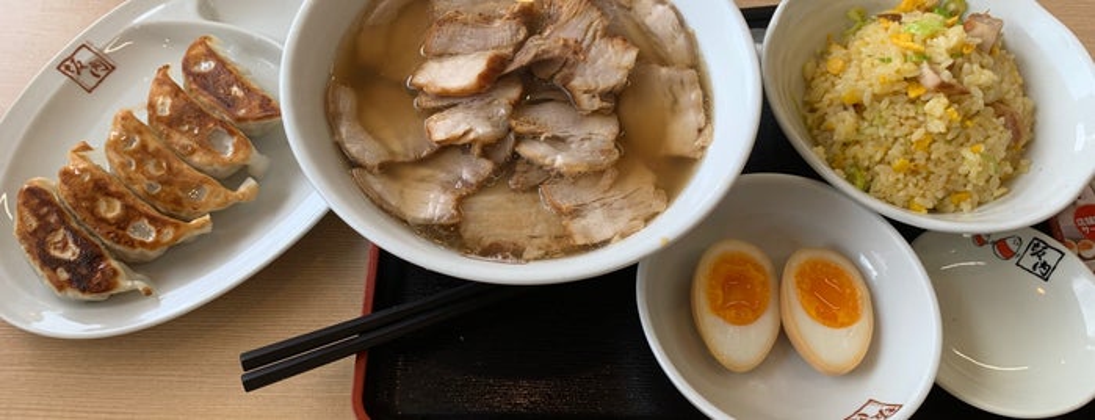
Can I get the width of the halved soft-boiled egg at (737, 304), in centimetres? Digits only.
3.9

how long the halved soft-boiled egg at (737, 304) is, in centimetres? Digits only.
5.9

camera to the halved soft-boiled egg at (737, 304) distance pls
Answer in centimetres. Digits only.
39.8

